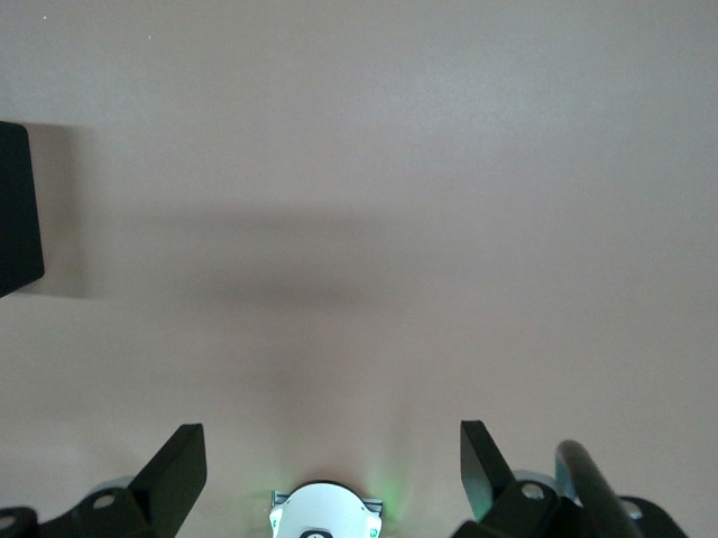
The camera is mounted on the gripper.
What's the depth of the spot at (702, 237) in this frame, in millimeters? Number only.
570
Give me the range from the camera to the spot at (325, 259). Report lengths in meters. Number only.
0.616
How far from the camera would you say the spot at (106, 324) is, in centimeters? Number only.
67.0
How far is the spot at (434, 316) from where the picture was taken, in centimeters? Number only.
62.8
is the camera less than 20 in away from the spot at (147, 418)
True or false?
false
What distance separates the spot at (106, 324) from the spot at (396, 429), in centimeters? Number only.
48.3
